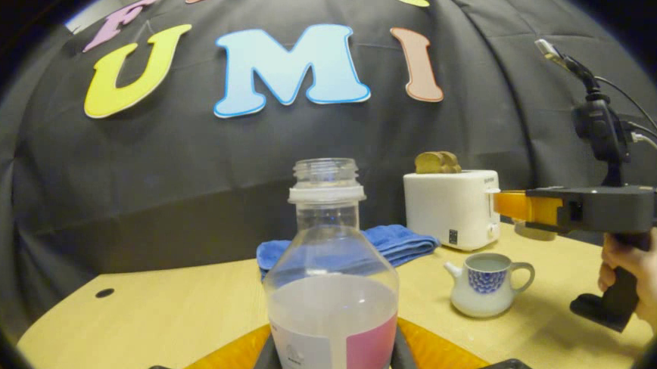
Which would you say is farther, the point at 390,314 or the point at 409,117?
the point at 409,117

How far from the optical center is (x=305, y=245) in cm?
9.6

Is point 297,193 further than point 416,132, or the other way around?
point 416,132

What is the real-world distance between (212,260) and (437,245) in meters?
0.519

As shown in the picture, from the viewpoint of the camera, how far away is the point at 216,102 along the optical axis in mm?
495

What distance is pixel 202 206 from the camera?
498 millimetres

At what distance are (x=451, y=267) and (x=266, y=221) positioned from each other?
0.400 m

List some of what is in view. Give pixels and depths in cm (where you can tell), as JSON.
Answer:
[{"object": "water bottle", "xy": [331, 302]}, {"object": "teapot", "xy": [485, 286], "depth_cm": 20.9}, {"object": "wooden table", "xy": [162, 310], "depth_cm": 29.6}]

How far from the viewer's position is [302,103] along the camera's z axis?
533 millimetres

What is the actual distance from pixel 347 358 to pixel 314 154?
49.0cm

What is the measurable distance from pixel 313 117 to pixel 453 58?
0.507m

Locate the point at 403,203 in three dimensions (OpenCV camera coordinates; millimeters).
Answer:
(184, 49, 575)

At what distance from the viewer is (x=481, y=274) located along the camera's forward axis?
0.213m

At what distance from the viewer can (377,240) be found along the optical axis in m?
0.493

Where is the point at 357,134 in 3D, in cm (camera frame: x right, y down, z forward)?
(6.7, -13.5, 55.4)

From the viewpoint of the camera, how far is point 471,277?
219 mm

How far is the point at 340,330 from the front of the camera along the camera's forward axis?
0.075m
